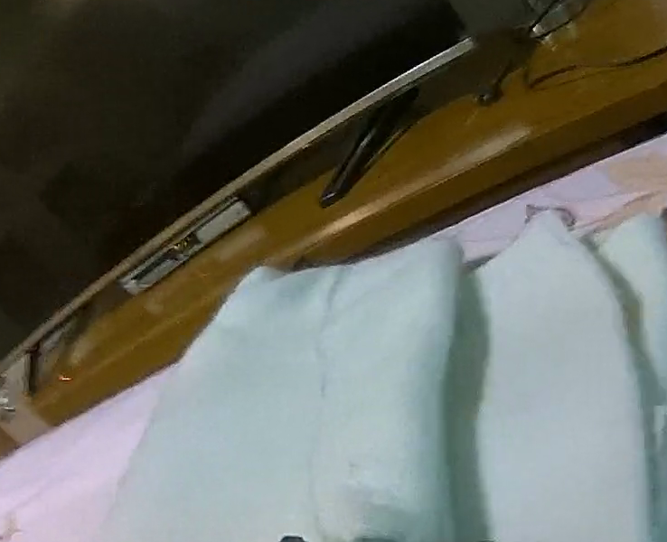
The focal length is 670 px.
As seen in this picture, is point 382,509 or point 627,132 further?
point 627,132

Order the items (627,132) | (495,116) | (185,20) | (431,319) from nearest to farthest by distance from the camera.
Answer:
1. (431,319)
2. (627,132)
3. (495,116)
4. (185,20)

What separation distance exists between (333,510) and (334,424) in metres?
0.032

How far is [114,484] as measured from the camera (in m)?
0.389

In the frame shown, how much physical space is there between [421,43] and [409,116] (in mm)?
113

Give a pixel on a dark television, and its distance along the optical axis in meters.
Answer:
[90,56], 0.843 meters

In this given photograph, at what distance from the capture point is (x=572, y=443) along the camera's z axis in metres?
0.168

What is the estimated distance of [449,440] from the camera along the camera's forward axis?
0.181m

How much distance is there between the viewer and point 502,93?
0.714 m

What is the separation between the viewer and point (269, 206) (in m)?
0.948

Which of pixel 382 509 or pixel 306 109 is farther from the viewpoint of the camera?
pixel 306 109

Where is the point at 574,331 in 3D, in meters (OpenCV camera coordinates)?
(0.075, 0.017, 0.201)

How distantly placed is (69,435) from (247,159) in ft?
1.548

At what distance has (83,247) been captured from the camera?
3.457 ft

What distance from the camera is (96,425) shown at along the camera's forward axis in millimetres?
498

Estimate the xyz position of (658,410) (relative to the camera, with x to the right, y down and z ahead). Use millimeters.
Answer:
(88, 36, 166)

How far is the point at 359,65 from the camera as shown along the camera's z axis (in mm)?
777

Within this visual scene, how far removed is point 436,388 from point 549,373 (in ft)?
0.126
